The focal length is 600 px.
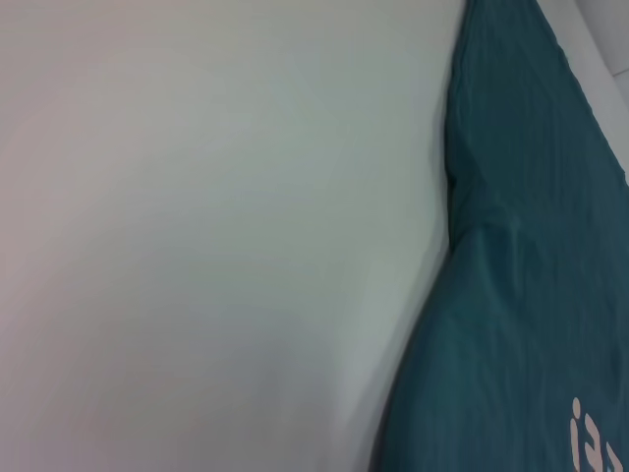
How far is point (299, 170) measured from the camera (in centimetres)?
22.4

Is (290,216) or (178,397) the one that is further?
(290,216)

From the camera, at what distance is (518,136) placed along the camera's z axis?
17.88 inches

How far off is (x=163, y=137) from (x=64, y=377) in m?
0.074

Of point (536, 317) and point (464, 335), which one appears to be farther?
point (536, 317)

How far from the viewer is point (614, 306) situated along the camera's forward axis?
0.537 m

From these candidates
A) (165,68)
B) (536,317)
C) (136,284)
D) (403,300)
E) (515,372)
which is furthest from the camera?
(536,317)

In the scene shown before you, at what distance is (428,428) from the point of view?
22.4 centimetres

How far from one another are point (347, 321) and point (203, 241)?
70 mm

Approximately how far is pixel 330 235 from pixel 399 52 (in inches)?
5.93

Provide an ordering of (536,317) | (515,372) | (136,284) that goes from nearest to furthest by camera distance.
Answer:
(136,284)
(515,372)
(536,317)

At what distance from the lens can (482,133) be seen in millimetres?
387

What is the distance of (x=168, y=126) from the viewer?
17.7 centimetres

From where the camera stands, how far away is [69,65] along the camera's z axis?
0.156m

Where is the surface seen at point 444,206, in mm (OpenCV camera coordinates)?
(73, -17, 319)

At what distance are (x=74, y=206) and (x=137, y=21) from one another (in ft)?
0.219

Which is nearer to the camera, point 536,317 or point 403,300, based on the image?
point 403,300

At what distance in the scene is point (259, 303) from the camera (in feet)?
0.610

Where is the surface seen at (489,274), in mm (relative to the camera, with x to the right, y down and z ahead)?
(92, 18, 305)

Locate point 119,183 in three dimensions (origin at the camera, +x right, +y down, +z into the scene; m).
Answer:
(-0.049, -0.015, 0.157)

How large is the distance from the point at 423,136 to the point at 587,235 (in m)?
0.283

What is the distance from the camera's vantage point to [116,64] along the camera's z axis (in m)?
0.168

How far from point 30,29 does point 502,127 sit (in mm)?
348
